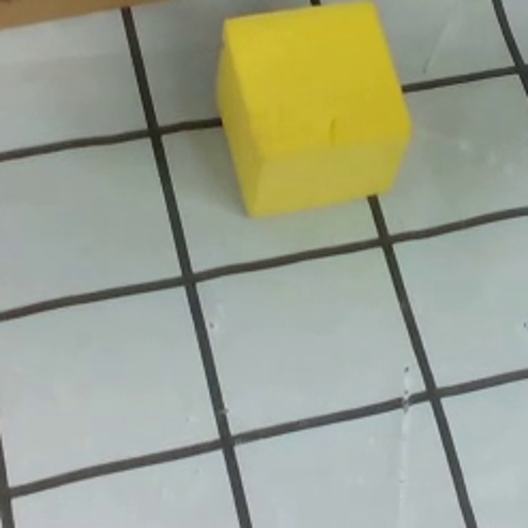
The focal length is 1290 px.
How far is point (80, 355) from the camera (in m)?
0.304
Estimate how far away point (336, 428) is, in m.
0.304
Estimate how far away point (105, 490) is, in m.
0.291
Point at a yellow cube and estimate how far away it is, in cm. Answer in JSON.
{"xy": [313, 103], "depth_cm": 29.8}
